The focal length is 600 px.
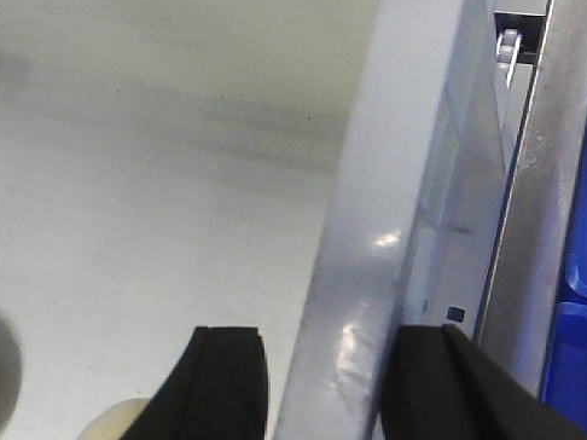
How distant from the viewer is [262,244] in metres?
0.344

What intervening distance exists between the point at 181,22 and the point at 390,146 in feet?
0.662

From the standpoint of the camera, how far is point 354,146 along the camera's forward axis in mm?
116

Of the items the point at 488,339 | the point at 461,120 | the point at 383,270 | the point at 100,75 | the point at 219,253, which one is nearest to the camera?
the point at 383,270

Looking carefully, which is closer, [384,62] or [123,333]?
[384,62]

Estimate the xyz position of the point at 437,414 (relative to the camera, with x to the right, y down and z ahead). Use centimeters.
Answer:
(2.2, 2.9, 8.9)

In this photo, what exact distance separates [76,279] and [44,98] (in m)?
0.147

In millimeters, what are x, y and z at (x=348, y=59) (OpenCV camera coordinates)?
(23, -68, 252)

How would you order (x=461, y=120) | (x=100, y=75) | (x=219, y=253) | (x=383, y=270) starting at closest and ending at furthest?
(x=383, y=270) < (x=461, y=120) < (x=219, y=253) < (x=100, y=75)

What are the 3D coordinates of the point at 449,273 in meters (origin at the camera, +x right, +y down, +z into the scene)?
(0.068, 0.023, 0.255)

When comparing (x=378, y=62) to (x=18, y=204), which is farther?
(x=18, y=204)

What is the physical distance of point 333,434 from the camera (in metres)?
0.099

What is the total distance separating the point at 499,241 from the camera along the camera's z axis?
0.325 metres

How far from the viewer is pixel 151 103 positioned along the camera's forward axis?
39.7 centimetres

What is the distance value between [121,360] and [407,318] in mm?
279

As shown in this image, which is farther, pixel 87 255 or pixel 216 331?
pixel 87 255

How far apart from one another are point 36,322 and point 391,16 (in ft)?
1.133

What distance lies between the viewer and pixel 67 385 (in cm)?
37.0

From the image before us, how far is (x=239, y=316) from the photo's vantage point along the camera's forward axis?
13.18 inches

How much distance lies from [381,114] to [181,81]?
27.7 cm

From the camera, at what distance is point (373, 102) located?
11.7 centimetres

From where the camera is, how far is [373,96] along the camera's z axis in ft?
0.385

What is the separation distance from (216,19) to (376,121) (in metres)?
0.178
